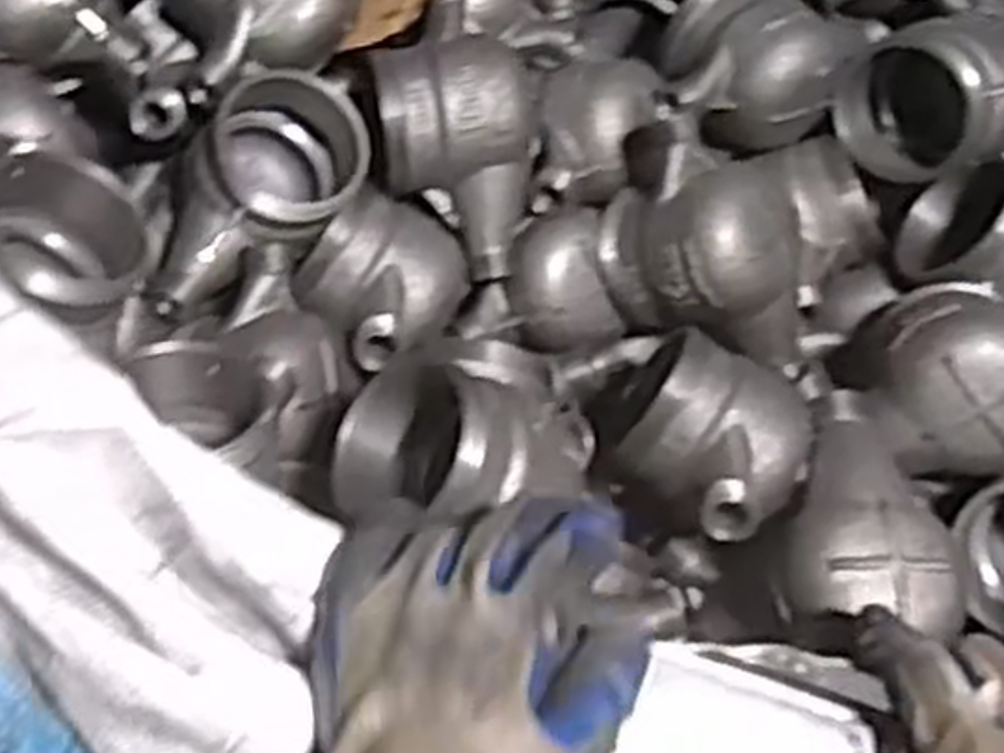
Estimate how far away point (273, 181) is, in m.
0.653
